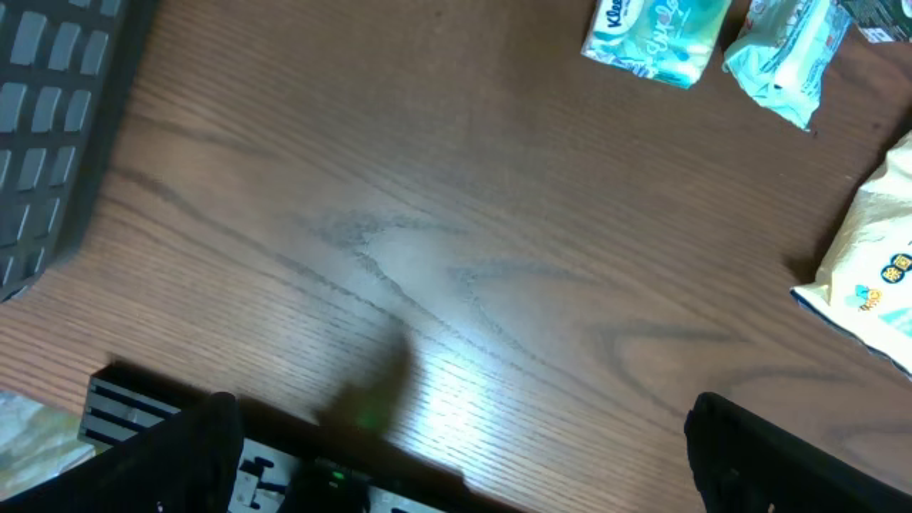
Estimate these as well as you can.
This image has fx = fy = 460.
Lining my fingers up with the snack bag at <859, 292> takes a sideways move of two hundred sixty-seven millimetres right.
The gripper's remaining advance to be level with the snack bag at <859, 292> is one hundred ninety-four millimetres.
